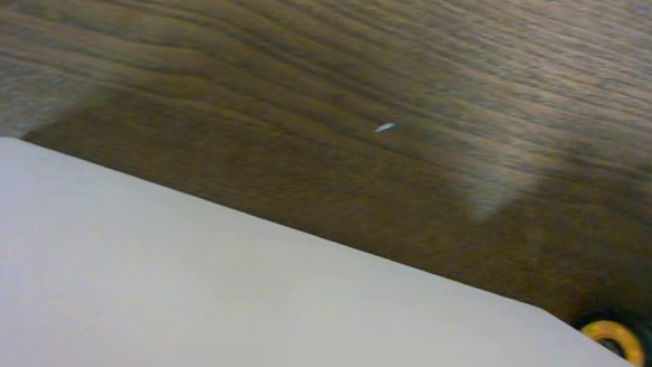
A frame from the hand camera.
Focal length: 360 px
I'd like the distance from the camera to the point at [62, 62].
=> 10.6 cm
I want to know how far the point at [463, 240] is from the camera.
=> 13.0 cm
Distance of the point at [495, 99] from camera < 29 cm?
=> Yes
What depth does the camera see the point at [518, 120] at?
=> 12.8 cm
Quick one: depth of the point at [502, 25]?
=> 12.4 cm
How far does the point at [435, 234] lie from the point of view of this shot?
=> 12.8 cm
